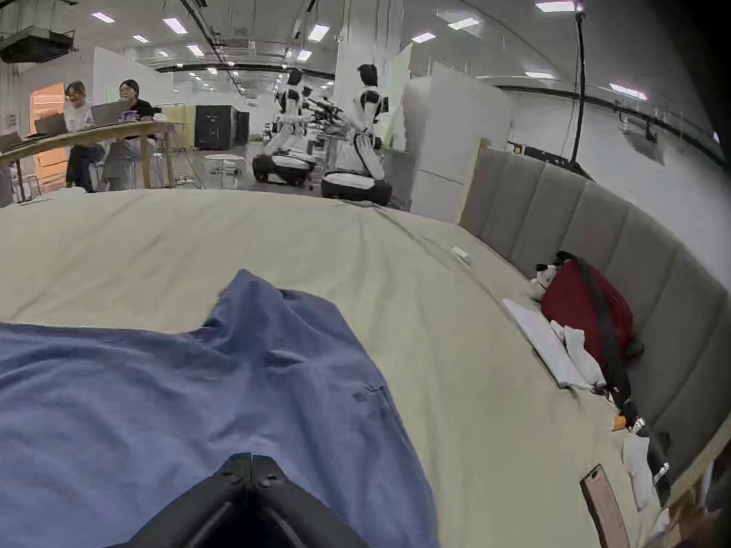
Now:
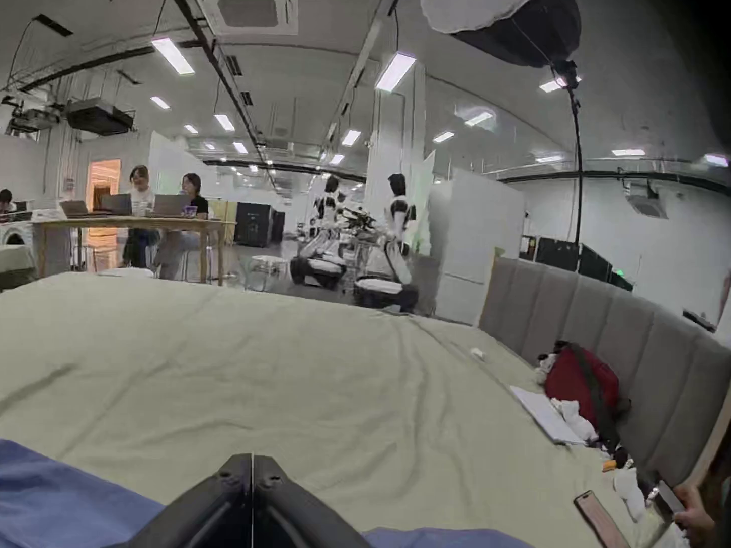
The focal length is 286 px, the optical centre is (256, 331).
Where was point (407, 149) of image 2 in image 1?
[381, 44]
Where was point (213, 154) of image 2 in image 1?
[167, 61]
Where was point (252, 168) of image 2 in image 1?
[211, 70]
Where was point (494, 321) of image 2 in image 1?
[478, 221]
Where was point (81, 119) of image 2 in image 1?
[16, 52]
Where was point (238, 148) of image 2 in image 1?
[193, 51]
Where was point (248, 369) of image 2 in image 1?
[136, 284]
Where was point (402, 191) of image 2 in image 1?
[373, 82]
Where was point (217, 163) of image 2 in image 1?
[172, 69]
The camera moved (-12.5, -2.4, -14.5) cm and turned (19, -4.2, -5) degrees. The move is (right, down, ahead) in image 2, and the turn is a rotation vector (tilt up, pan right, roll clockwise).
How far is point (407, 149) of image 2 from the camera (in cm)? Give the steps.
Match in image 1: (381, 44)
Lens distortion: too large to triangulate
Depth ~ 456.3 cm
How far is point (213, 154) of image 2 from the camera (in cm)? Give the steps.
Match in image 1: (167, 61)
Lens distortion: too large to triangulate
Depth ~ 781.0 cm
